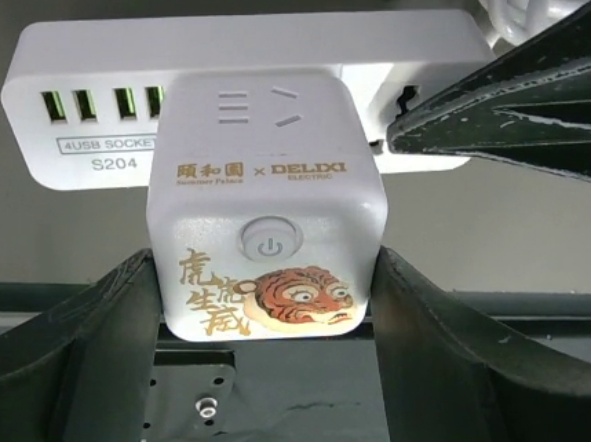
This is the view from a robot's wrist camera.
Counting pixel columns from the left edge, does the white power strip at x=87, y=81 sit in a higher-numbered column than the white tiger-printed cube plug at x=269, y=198?
no

In image pixel coordinates, with x growing rightward, does the white tiger-printed cube plug have a smaller x value than the white power strip?
no

In pixel coordinates where y counts downward from the top row, which of the white tiger-printed cube plug or the white power strip has the smaller y value?
the white power strip

